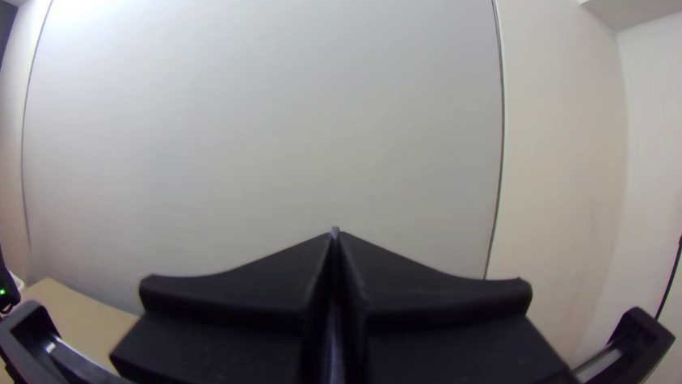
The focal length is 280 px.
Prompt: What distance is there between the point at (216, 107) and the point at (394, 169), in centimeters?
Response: 49.1 cm.

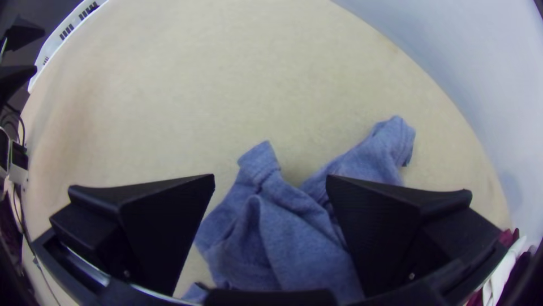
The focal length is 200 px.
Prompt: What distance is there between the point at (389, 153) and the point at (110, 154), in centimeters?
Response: 26.3 cm.

